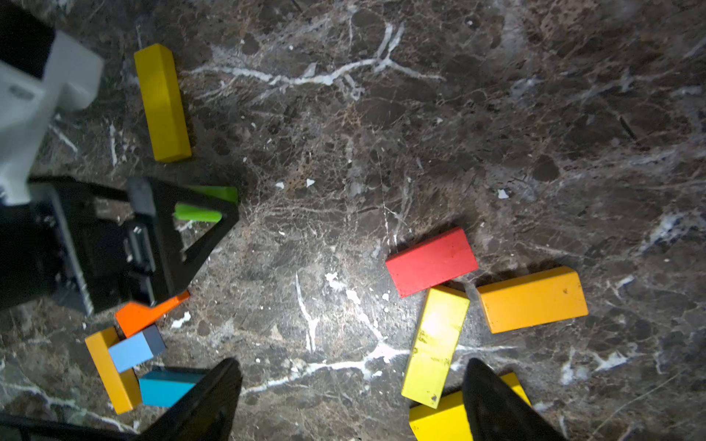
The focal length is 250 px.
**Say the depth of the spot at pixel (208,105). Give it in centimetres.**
It's 22.5 centimetres away.

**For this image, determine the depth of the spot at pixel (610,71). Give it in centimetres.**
Close to 15.6 centimetres.

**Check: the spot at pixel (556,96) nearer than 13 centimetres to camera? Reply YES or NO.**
NO

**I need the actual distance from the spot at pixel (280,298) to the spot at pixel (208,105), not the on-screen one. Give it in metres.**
About 0.178 metres.

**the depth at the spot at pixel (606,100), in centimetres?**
I'd estimate 15.9 centimetres.

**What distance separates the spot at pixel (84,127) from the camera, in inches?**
About 10.4 inches.

